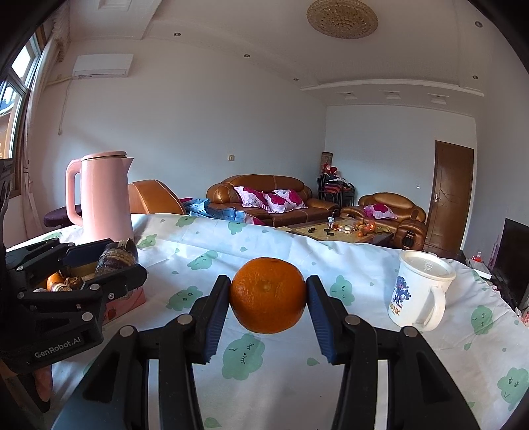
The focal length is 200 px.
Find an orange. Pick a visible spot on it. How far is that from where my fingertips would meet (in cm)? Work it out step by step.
Where the fingertips would meet: at (268, 283), depth ≈ 12.9 cm
Orange: at (268, 290), depth ≈ 10.2 cm
Ahead = object depth - fingertip depth = 10.2 - 12.9 = -2.7 cm
Right of the fingertips ≈ 0.0 cm
Down from the fingertips ≈ -0.4 cm
Distance = √(ahead² + right² + down²) = √((-2.7)² + 0.0² + (-0.4)²) = 2.7 cm
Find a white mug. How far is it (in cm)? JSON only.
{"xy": [425, 275], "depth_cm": 19.0}
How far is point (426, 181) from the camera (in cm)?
292.2
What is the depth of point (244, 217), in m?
1.631
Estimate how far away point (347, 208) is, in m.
3.315
